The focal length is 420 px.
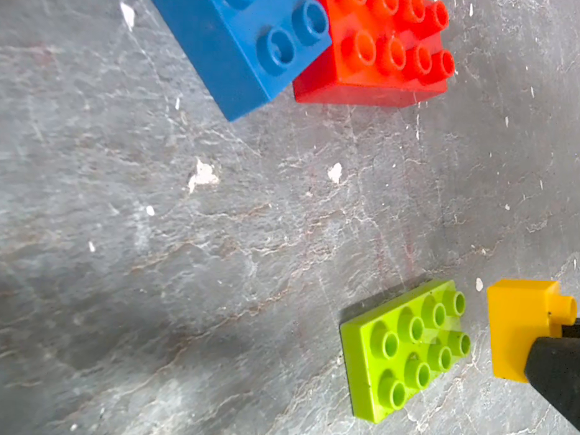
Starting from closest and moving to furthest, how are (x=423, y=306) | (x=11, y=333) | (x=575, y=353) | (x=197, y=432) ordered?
(x=11, y=333)
(x=197, y=432)
(x=575, y=353)
(x=423, y=306)

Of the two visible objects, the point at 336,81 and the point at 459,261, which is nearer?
the point at 336,81

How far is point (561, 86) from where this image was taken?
1.061 feet

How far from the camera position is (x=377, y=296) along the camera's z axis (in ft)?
0.507

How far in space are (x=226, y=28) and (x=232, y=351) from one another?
2.97 inches

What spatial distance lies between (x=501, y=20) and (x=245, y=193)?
0.718 ft

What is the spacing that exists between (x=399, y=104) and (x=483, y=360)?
12.6 centimetres

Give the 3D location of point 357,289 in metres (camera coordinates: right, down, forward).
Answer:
(0.024, 0.024, 0.148)

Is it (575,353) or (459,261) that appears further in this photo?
(459,261)

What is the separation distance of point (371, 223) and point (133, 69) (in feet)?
0.308

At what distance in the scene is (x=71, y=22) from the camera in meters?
0.094

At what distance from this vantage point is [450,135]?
203 millimetres

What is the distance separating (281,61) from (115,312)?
0.067m

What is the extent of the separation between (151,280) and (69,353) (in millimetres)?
23

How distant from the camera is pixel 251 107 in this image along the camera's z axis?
4.34 inches

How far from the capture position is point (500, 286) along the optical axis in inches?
5.68

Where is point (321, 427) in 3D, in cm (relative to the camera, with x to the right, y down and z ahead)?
(1.0, 6.4, 12.9)

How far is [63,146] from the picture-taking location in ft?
0.294

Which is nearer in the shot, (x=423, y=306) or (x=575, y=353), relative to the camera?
(x=575, y=353)

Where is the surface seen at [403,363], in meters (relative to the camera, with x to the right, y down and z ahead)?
(0.039, 0.047, 0.141)

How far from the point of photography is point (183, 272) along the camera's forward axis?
104mm

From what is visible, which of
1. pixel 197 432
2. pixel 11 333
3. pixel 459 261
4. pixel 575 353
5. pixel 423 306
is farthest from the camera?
pixel 459 261

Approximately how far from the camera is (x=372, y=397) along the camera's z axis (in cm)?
13.1
